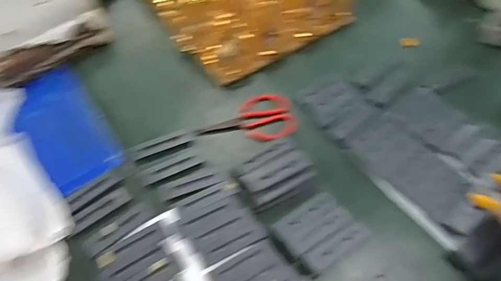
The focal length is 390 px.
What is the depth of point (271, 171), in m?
0.65
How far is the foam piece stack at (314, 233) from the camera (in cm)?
61.5
